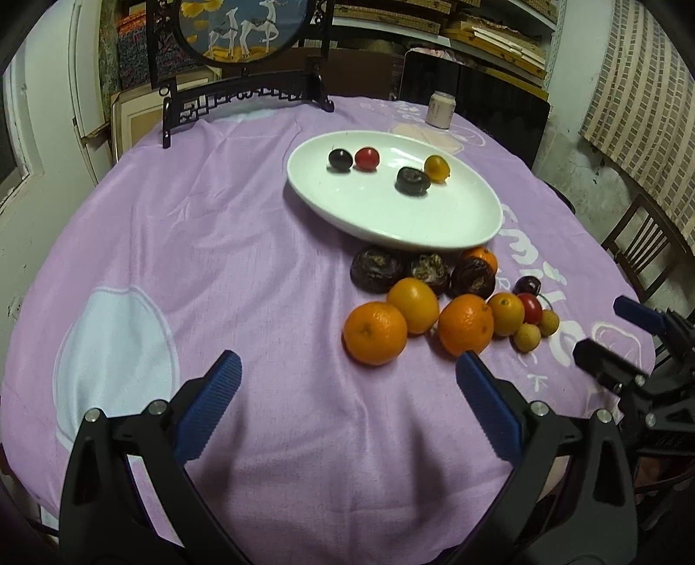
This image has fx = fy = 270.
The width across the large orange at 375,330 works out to 4.0 centimeters.
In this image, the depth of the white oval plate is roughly 29.9 centimeters.
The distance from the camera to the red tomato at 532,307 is 19.4 centimeters.
